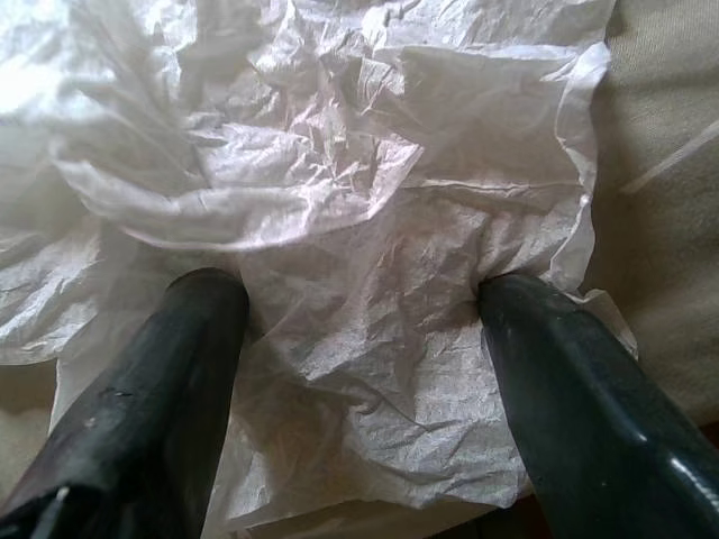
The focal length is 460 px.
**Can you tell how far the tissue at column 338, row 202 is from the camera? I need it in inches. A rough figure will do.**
3 inches or so.

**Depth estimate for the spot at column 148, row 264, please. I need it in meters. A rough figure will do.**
Around 0.09 meters.

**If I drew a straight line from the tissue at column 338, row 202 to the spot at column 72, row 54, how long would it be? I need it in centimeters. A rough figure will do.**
Close to 5 centimeters.

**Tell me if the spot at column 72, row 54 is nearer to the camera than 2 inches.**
no

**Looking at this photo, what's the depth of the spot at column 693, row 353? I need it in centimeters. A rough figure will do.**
Around 10 centimeters.

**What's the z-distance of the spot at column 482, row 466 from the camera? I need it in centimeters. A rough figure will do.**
The spot at column 482, row 466 sits about 10 centimeters away.

